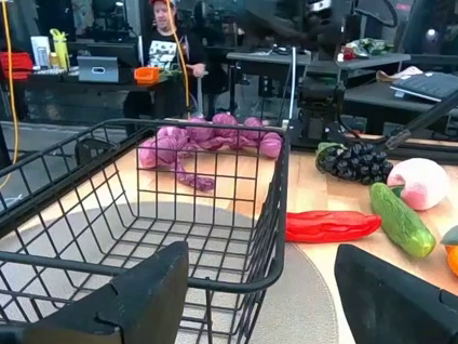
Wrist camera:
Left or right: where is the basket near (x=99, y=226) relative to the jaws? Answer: left
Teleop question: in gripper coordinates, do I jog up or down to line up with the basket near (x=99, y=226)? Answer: down
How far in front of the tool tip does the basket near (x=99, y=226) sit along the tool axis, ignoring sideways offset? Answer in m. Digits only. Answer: 0.330
